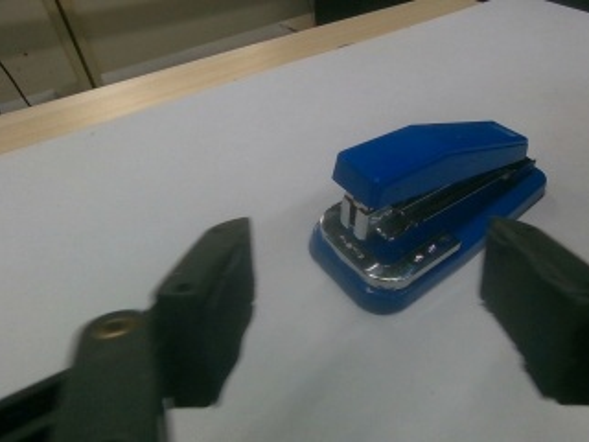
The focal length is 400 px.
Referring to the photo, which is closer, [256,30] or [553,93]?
[553,93]

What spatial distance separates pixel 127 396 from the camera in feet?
0.187

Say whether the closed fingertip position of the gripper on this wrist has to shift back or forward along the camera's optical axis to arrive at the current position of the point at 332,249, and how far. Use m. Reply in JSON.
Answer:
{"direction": "forward", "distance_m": 0.064}

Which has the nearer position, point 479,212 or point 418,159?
point 418,159

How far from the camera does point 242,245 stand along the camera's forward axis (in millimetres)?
96

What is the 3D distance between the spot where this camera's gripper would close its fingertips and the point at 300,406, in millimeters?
67

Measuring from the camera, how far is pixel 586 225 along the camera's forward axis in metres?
0.194

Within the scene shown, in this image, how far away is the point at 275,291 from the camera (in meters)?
0.176

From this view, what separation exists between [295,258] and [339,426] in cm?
7.6

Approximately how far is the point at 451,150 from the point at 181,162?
15.7 centimetres

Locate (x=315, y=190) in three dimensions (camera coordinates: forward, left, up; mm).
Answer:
(222, -12, 17)

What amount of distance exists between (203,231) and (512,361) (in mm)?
150

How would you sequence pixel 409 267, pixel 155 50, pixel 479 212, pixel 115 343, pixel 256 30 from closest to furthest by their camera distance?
pixel 115 343
pixel 409 267
pixel 479 212
pixel 155 50
pixel 256 30

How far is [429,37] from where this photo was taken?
14.63 inches

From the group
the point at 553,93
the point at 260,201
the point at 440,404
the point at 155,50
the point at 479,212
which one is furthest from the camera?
the point at 155,50

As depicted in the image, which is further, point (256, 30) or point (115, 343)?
point (256, 30)

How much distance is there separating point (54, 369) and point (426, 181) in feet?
0.518

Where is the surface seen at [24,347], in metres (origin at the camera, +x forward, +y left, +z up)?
(0.164, 0.104, -0.049)

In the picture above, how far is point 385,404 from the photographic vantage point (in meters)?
0.139

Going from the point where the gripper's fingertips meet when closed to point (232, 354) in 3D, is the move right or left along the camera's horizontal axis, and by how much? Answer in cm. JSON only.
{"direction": "left", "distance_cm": 3.3}

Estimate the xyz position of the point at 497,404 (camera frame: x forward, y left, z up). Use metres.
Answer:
(0.136, -0.073, -0.066)

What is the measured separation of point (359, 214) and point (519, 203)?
10.1 cm

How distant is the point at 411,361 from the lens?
15.0cm

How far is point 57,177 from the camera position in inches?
9.40

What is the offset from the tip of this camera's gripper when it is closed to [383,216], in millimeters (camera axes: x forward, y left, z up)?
(51, -17, 9)

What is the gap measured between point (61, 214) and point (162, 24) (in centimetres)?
132.2

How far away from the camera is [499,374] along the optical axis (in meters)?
0.143
